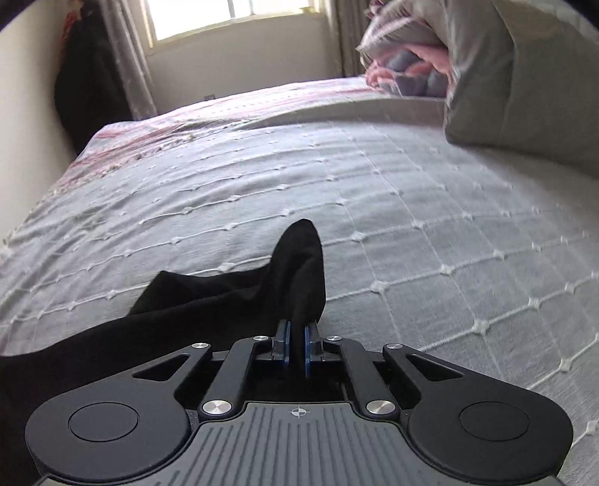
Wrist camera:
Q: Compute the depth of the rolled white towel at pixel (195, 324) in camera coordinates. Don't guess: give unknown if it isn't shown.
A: unknown
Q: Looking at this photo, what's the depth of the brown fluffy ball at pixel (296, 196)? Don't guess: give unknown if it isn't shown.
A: unknown
